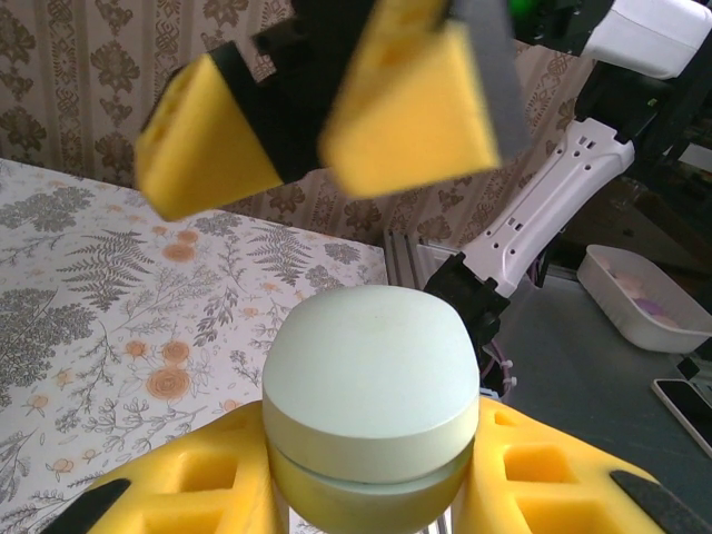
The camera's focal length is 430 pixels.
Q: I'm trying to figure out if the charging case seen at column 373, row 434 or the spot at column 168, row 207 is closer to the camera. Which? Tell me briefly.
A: Going with the charging case seen at column 373, row 434.
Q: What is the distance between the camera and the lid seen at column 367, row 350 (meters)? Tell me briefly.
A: 0.075 metres from the camera.
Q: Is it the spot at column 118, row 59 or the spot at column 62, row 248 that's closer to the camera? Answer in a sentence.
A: That's the spot at column 62, row 248.
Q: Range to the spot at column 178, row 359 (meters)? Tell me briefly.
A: About 0.454 metres.
